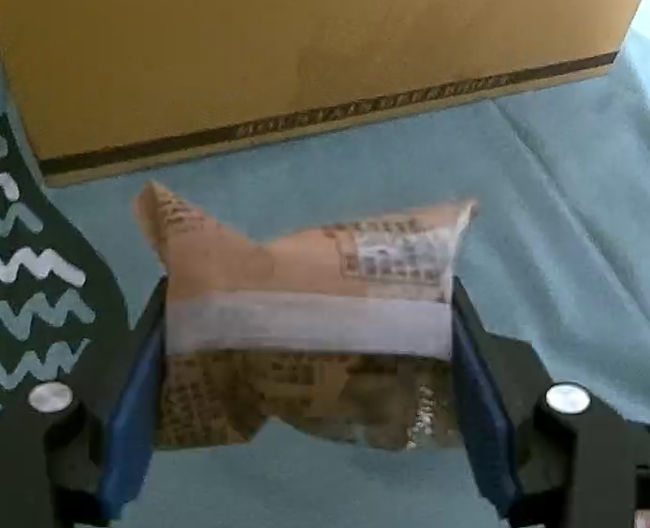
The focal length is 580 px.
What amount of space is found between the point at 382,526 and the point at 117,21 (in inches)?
7.42

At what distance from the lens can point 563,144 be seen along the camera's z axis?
0.885 feet

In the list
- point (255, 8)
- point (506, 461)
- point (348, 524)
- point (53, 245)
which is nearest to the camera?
point (506, 461)

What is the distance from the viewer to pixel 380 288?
10.7cm

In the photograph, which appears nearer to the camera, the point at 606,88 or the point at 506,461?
the point at 506,461

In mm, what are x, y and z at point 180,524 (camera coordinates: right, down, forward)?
(-43, 84, 164)

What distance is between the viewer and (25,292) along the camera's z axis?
0.659 ft

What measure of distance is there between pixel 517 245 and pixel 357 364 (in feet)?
0.50

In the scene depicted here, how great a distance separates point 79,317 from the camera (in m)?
0.20

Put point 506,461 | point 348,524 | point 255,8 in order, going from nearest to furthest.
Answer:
point 506,461 < point 348,524 < point 255,8

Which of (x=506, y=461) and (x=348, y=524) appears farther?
(x=348, y=524)

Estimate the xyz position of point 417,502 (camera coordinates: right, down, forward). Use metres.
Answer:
(0.030, 0.078, 0.174)

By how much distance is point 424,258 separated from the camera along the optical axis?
111 mm

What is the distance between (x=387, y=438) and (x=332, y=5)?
0.16 m

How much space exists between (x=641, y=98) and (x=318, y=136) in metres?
0.20

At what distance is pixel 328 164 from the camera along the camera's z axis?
25.1 cm

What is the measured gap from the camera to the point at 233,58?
8.13 inches

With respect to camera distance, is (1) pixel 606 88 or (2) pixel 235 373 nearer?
(2) pixel 235 373

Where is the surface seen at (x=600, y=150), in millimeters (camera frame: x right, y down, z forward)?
(143, -53, 269)

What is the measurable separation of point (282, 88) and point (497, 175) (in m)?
0.10

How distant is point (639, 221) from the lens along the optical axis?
9.66 inches

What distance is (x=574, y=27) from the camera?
0.852ft

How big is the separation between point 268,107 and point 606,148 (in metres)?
0.17
